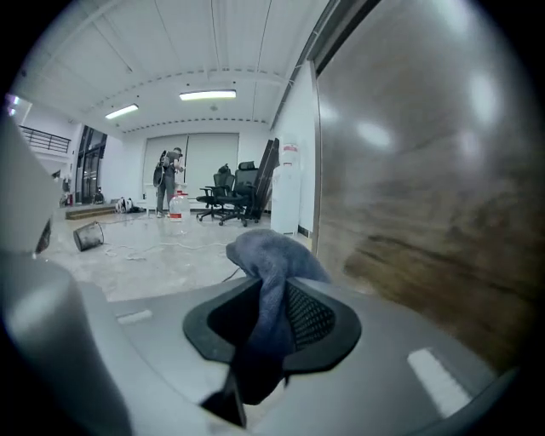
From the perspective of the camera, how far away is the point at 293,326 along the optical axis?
84 mm

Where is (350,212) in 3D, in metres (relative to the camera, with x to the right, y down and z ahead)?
(0.082, -0.004, 0.131)

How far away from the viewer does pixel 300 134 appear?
5.131 ft

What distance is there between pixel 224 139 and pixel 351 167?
13.593 feet

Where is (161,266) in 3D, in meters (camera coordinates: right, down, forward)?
(-0.740, 0.320, 0.621)

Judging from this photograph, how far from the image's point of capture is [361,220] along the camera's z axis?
0.115m

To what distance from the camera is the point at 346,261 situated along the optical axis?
5.30 inches

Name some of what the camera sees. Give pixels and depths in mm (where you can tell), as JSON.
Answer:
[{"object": "door", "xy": [426, 171]}, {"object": "cloth", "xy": [267, 255], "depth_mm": 102}]

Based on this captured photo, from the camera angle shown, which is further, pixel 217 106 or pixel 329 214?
pixel 217 106

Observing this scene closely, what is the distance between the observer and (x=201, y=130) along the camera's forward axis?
9.833 feet

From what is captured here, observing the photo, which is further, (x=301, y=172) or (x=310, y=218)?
(x=301, y=172)

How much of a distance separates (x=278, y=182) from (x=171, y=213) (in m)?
1.291

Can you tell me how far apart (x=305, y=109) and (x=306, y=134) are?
15.50 inches

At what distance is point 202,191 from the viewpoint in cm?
335.7

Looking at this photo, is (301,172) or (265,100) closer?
(301,172)

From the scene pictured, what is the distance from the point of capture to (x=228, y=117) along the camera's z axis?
115.74 inches

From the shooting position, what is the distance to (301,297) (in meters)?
0.077

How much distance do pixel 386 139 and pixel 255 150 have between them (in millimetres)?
3843
